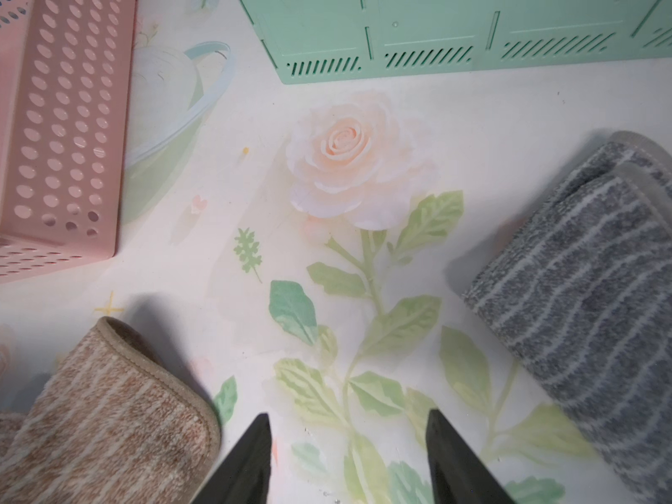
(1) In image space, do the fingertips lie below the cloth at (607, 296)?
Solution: yes
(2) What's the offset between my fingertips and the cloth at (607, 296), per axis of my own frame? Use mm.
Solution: 141 right, then 4 up, then 64 forward
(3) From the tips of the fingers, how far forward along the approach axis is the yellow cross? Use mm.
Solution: 143
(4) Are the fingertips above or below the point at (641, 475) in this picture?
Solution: above
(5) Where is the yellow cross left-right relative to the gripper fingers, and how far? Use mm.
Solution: 207 left
